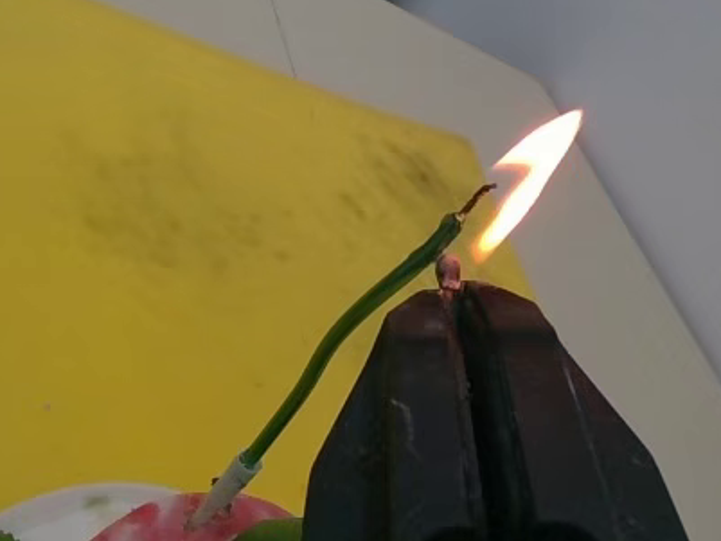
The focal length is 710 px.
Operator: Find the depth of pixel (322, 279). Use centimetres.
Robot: 34.6
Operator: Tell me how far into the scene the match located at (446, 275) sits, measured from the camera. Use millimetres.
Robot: 105
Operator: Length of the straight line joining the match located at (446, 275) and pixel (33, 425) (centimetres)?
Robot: 16.6
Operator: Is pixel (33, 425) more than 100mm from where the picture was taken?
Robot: Yes
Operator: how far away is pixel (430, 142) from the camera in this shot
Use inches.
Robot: 20.0
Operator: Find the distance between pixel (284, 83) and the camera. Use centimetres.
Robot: 43.6
